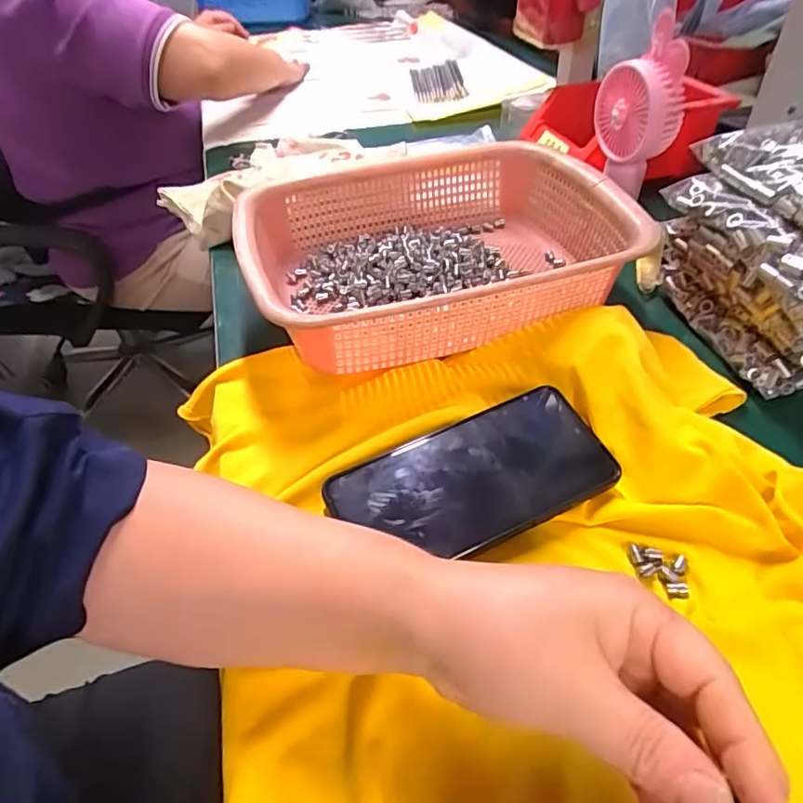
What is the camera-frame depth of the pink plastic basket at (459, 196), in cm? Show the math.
Opposite edges: (249, 293), (646, 212)
True size across the view: about 32.8 cm
Apparent size = sqrt((646 - 249)^2 + (293 - 212)^2) = 405 px
Focal length: about 550 px
Distance from the camera = focal length * true size / apparent size = 550 * 32.8 / 405 = 44.5 cm
